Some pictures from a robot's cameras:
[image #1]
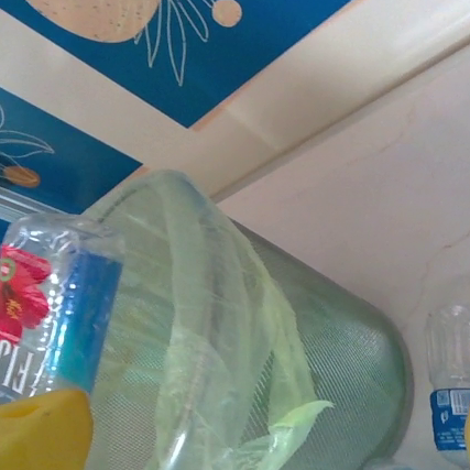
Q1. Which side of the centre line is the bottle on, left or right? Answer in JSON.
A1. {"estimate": "left"}

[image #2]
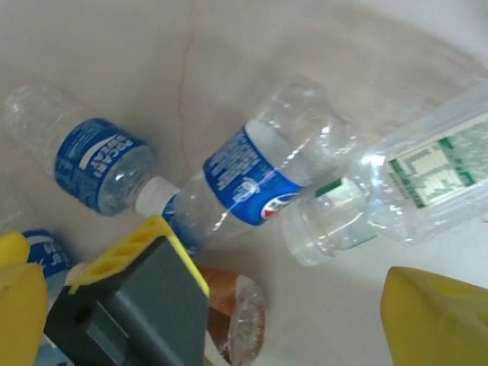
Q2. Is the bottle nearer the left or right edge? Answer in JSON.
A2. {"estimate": "left"}

